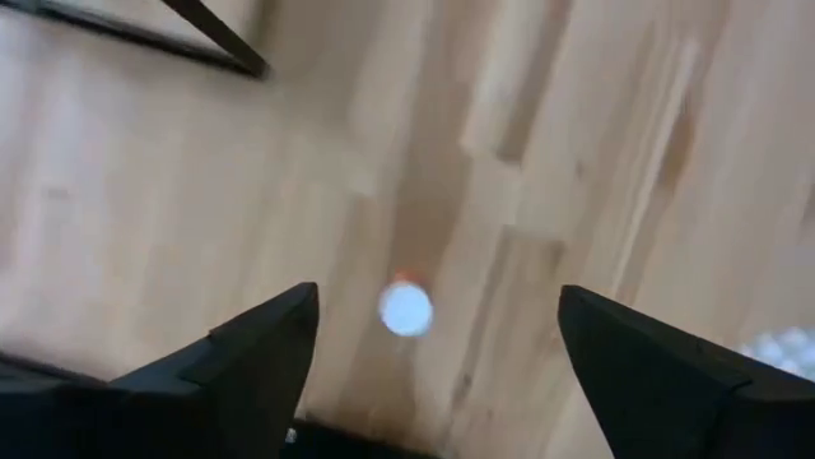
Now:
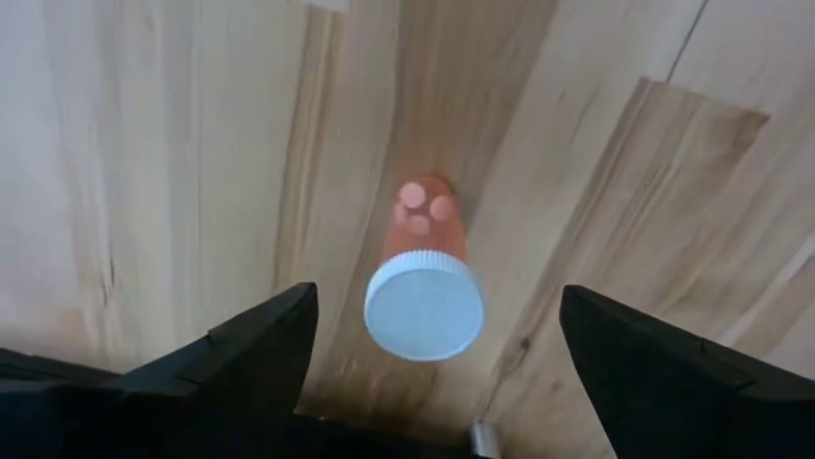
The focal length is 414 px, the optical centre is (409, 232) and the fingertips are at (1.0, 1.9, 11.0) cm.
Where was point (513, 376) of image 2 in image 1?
[463, 406]
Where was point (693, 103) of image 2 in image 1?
[529, 238]
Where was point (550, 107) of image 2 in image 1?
[466, 239]
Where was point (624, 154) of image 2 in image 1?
[503, 263]
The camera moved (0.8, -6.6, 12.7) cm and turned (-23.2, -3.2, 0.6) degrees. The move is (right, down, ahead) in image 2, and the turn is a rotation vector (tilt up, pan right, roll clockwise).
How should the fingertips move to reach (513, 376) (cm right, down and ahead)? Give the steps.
In image 1: (463, 406)
Lens distortion: small
Corrected for the turn = (463, 406) rotated by (23.2, 3.2, -0.6) degrees = (483, 229)
Shift in y = 229 - 376 = -147 px
Pixels from centre = 229 - 232 = -3 px
Depth = (focal length * move down - pixels from centre * move ahead) / shift = (414 * (-6.6) - (-3) * 12.7) / (-147) = (-2732.4 - (-38.1)) / (-147) = -2694.3 / (-147) = 18.3 cm
Right of the camera = (x - centre x) * depth / focal length = (513 - 409) * 18.3 / 414 = 4.6 cm
Down from the camera = (y - centre y) * depth / focal length = (376 - 232) * 18.3 / 414 = 6.4 cm
Offset = (right, down, depth) - fingertips = (4.6, 6.4, 18.3) - (1.0, 1.9, 11.0) = (3.6, 4.5, 7.3) cm
Is that point where the fingertips would close? no
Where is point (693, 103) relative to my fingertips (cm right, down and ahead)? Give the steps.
In image 1: (529, 238)
Lens distortion: small
Corrected for the turn = (529, 238) rotated by (23.2, 3.2, -0.6) degrees = (565, 58)
Shift in x = 565 - 693 = -128 px
Pixels from centre = 565 - 409 = 156 px
Depth = (focal length * move right - pixels from centre * move ahead) / shift = (414 * 0.8 - 156 * 12.7) / (-128) = (331.2 - 1981.2) / (-128) = -1650 / (-128) = 12.9 cm
Right of the camera: about 9.0 cm
Down from the camera: about -4.1 cm
Offset = (right, down, depth) - fingertips = (9.0, -4.1, 12.9) - (1.0, 1.9, 11.0) = (8.0, -6.0, 1.9) cm
Is that point where the fingertips would close? no
